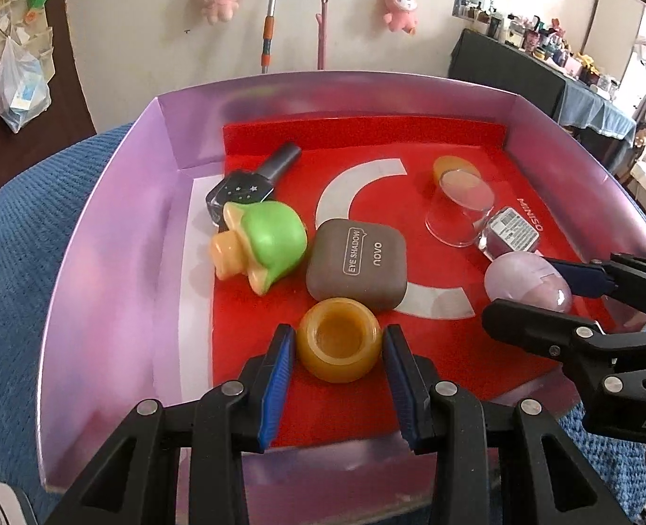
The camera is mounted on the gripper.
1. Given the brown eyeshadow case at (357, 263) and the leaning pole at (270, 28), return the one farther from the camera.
The leaning pole sits farther back.
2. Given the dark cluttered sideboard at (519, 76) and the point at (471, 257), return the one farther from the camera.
The dark cluttered sideboard at (519, 76) sits farther back.
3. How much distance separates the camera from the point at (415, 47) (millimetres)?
It's 1077 mm away.
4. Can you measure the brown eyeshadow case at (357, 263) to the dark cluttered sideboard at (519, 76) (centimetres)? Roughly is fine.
I get 132 cm.
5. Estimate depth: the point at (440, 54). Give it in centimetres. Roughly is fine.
Maybe 112 cm.
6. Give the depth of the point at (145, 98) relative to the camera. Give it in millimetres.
Maybe 969 mm.
